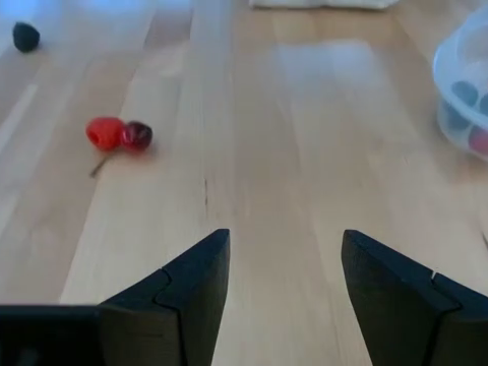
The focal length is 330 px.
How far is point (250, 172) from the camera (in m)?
0.23
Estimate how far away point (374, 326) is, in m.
0.08
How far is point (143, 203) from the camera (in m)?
0.21
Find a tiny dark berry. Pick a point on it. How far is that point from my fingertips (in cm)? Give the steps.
Where the fingertips would meet: pixel (288, 244), depth ≈ 11.0 cm
Tiny dark berry: pixel (25, 37), depth ≈ 32.3 cm
Ahead = object depth - fingertip depth = 32.3 - 11.0 = 21.3 cm
Right of the fingertips ≈ -24.1 cm
Down from the fingertips ≈ -16.8 cm
Straight-line distance = √(ahead² + right² + down²) = √(21.3² + (-24.1)² + (-16.8)²) = 36.3 cm
